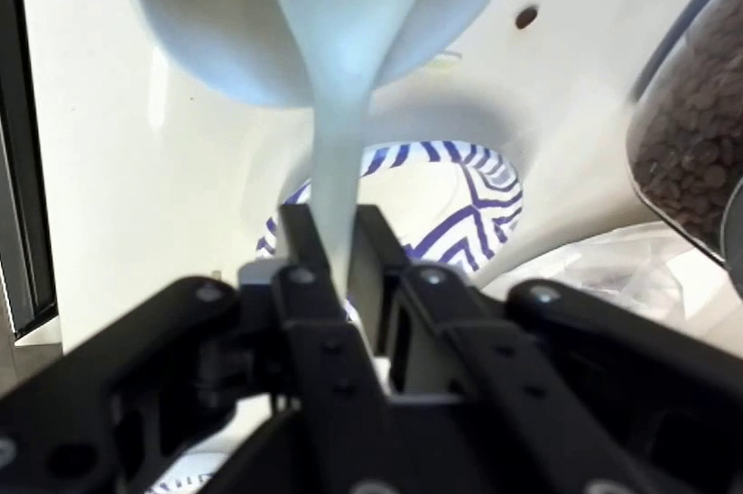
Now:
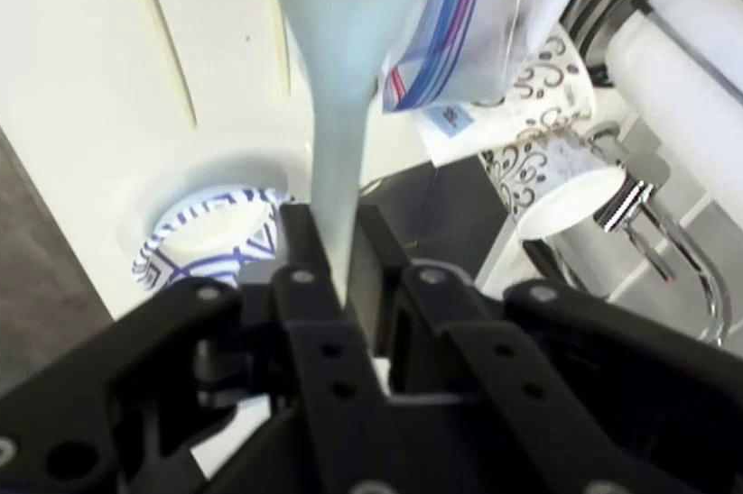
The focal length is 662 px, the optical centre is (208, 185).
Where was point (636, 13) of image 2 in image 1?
hidden
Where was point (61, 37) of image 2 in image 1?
hidden
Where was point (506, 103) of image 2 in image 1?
hidden
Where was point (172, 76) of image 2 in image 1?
hidden
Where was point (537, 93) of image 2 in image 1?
hidden
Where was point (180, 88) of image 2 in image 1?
hidden
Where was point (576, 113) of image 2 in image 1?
hidden
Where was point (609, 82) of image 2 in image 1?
hidden
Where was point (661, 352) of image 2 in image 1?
on the gripper
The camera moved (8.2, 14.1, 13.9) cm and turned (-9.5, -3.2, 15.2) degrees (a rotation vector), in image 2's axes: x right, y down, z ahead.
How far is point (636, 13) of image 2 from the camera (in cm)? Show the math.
Match in image 1: hidden, so can't triangulate
Estimated depth ≈ 46.0 cm
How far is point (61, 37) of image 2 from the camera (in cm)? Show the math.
Match in image 1: hidden, so can't triangulate
Estimated depth ≈ 37.5 cm
